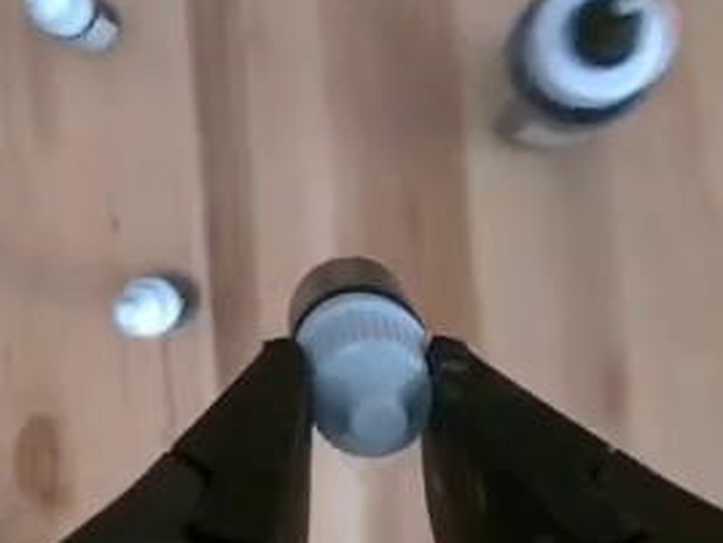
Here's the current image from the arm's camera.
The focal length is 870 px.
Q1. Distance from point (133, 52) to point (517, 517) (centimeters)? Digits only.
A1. 25.2

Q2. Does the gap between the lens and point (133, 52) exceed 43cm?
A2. nope

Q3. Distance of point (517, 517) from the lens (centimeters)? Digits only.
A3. 7.3

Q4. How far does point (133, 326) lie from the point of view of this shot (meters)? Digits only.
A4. 0.255

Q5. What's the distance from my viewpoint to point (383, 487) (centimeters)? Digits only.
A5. 29.0

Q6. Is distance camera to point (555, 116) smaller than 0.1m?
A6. nope

